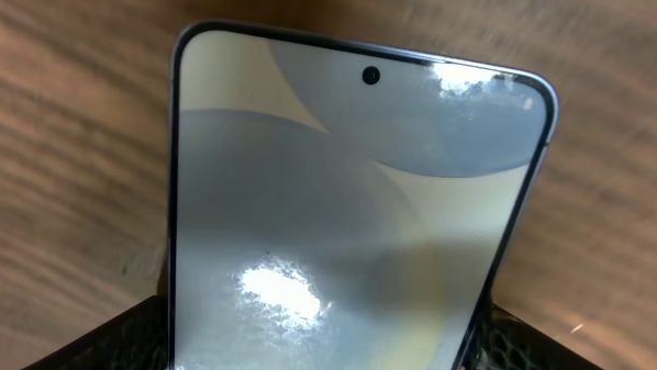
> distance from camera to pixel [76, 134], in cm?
About 8 cm from the camera.
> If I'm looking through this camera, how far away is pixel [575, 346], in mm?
Around 101 mm.
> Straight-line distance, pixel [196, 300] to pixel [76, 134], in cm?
Around 5 cm, point to point.
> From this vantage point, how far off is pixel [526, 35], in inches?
That's 3 in.
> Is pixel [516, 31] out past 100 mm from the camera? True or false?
False.
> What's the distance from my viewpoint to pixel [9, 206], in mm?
Pixel [9, 206] sits about 86 mm away.
